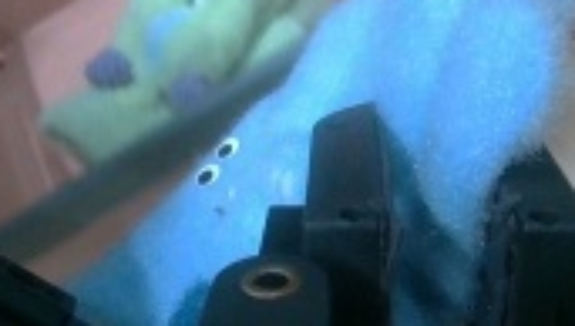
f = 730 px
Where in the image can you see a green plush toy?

(x=206, y=21)

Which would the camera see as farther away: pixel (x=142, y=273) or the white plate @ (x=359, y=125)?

I'd need a view that shows the white plate, and this one doesn't.

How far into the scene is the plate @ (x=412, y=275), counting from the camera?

No plate in view, so I can't say.

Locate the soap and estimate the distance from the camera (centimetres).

I can't tell, because I don't see any soap.

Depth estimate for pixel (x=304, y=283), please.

7.1 centimetres.

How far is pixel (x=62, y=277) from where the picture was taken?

20.7 centimetres.

